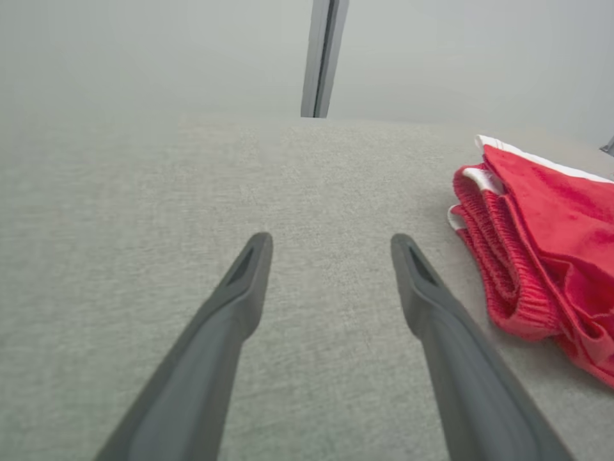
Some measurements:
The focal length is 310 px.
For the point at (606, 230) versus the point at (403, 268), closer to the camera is the point at (403, 268).
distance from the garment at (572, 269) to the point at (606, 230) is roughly 6 cm
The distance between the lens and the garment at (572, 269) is 15 cm.
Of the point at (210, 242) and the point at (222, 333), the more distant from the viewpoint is the point at (210, 242).
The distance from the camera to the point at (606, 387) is 14 cm.
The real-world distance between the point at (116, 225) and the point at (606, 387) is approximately 28 cm.
